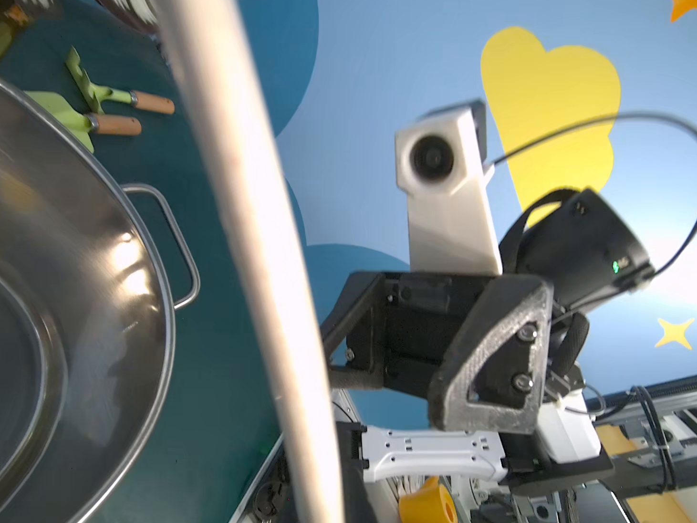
how far away is the spot at <589, 161> from the camera in this shot

56.2cm

Which has more distance from the camera: the spot at <555, 273> or the spot at <504, 181>?

The spot at <504, 181>

How far into the scene is the spot at <616, 37>, counting from the camera?

51.9cm

Give me the direct distance from the spot at <140, 275> to the spot at <589, 161>.

66.6cm

Roughly how far is the spot at <324, 178> from the spot at <77, 39> in the actual scene?

41.7cm

Let me know the depth of the spot at <324, 178>.

67.1cm

Range to the spot at <77, 39>?

44.1cm

